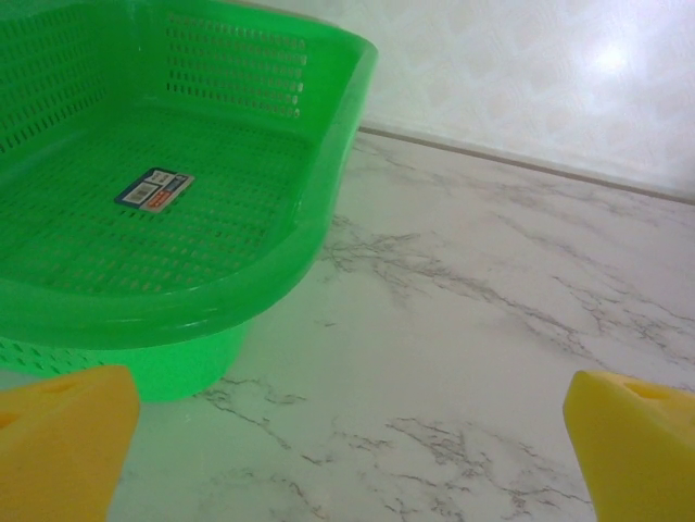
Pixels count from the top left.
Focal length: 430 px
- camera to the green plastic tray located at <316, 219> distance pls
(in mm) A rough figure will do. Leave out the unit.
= 158
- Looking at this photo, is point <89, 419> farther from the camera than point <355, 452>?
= nope
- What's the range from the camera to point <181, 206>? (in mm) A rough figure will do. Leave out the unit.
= 300
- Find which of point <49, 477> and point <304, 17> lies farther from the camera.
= point <304, 17>
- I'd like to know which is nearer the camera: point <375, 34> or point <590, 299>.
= point <590, 299>
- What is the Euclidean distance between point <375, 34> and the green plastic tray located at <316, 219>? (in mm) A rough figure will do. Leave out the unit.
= 334
